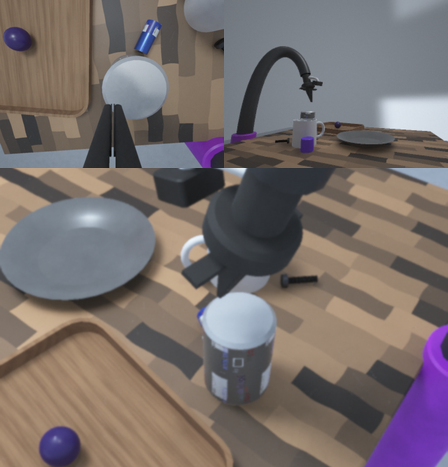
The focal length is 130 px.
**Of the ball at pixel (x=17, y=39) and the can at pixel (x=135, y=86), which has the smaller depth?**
the can

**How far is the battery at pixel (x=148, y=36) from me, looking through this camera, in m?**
0.200 m

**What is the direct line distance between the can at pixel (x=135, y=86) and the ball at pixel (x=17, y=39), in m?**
0.202 m

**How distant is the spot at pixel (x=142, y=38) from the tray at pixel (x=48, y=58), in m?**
0.178 m

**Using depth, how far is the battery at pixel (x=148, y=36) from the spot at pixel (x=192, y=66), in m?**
0.107 m

